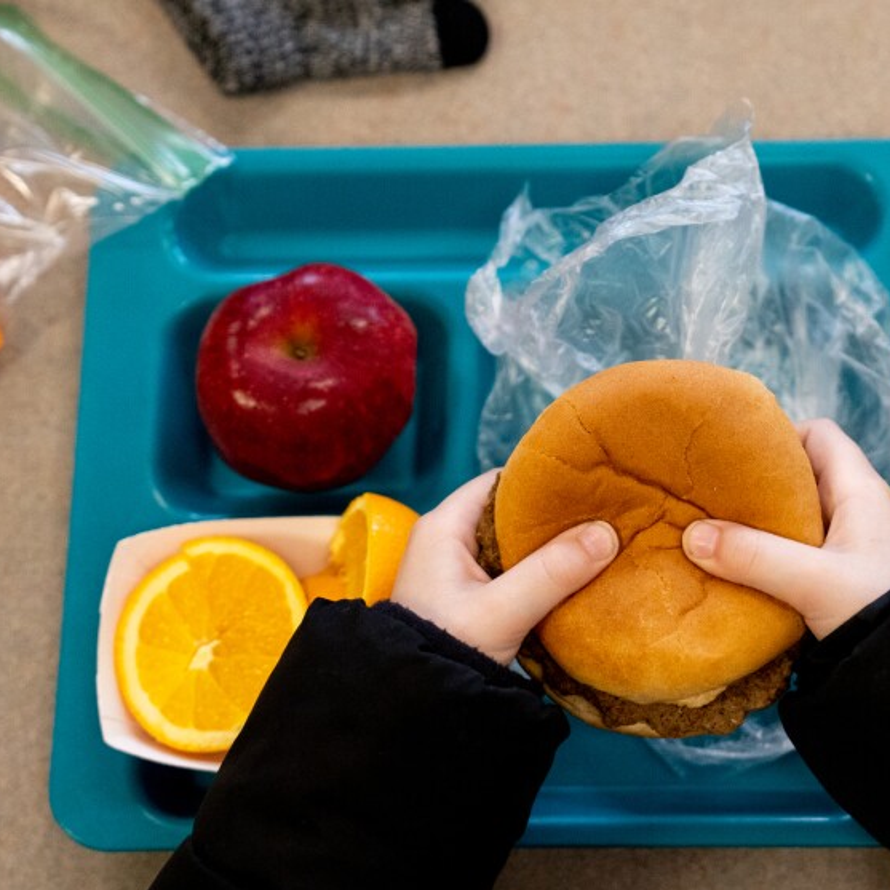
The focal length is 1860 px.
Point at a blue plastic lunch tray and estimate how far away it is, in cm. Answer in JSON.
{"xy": [874, 203], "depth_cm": 57.4}
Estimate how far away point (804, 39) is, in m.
0.609
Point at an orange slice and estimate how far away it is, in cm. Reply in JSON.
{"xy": [205, 639], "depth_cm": 53.6}
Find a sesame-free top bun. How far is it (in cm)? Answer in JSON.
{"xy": [649, 500], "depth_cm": 47.4}
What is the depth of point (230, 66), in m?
0.597
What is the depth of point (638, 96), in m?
0.607
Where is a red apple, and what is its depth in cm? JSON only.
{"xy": [305, 377], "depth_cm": 53.5}
